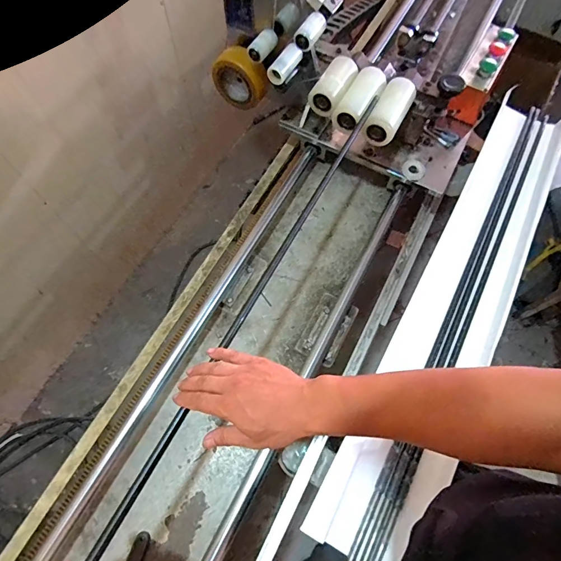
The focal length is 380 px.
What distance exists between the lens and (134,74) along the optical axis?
42.39 inches

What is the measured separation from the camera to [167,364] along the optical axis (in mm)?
748

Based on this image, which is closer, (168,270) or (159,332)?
(159,332)

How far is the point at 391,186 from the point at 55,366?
49.39 inches

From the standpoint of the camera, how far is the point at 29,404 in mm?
1299

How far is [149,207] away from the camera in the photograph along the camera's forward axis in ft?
4.783

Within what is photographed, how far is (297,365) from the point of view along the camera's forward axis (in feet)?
2.449

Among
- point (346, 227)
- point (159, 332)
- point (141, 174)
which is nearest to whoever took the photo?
point (159, 332)

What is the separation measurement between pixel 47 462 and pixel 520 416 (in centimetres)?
143.4

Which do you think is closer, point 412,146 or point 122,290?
point 412,146

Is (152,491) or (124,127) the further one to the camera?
(124,127)

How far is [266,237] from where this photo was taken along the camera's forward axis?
86.8 cm

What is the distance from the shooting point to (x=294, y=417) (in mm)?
396

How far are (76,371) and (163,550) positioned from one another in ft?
2.989

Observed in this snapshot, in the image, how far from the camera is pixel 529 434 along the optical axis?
29.9 centimetres

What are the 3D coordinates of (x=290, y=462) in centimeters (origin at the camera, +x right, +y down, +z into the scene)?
(1.9, 34.8, 72.5)

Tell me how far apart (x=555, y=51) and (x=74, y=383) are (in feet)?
7.258

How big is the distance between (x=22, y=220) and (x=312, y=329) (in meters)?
0.801

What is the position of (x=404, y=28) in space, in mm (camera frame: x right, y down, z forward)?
(262, -531, 801)

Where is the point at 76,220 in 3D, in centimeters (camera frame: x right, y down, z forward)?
(-60.0, -17.5, 111.5)

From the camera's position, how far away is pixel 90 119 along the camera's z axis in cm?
99.4

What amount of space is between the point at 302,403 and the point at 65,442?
1215mm

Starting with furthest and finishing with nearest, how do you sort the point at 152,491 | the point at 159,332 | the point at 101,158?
the point at 101,158
the point at 159,332
the point at 152,491
